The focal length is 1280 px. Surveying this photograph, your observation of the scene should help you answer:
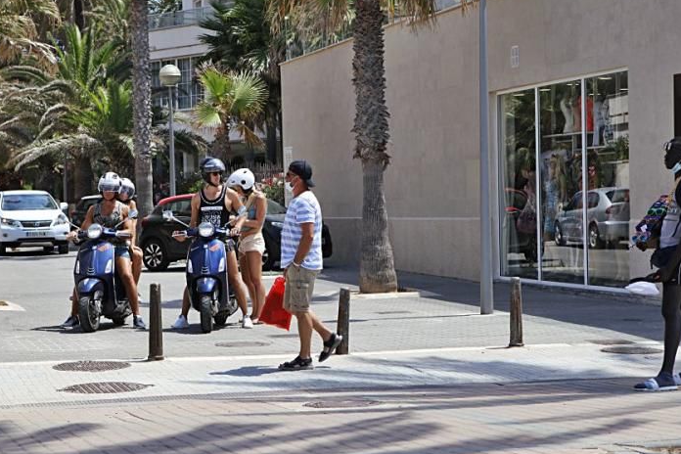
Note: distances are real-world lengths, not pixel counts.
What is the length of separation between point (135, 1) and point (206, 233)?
19.6 m

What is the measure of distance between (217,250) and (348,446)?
690cm

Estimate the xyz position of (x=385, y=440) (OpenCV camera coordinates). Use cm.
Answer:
(28, 134, 798)

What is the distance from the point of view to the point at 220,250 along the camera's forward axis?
1448 cm

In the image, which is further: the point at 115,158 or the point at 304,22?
the point at 115,158

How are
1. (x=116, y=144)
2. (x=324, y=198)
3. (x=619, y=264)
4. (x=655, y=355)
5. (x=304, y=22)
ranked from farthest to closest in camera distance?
(x=116, y=144) > (x=324, y=198) > (x=304, y=22) > (x=619, y=264) > (x=655, y=355)

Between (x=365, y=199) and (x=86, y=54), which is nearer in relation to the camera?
(x=365, y=199)

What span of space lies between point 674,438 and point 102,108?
3832 centimetres

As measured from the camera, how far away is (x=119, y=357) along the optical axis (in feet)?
41.5

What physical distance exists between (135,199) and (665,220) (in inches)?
934

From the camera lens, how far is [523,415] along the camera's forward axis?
906 cm

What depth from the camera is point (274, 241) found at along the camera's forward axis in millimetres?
25550

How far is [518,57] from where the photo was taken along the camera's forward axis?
21.0 m

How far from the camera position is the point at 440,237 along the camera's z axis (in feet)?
78.3

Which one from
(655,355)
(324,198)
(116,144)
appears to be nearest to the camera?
(655,355)

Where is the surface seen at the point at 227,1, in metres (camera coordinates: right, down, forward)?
(-4.78, -9.53, 53.91)

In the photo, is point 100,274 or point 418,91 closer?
point 100,274

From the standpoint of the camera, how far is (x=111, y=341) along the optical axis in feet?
45.6

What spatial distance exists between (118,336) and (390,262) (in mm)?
6481

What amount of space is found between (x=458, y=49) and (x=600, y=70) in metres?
4.32

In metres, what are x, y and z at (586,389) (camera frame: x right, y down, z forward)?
(2.03, 1.35, 10.59)

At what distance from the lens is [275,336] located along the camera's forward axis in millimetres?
14517

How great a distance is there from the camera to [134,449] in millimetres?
7710
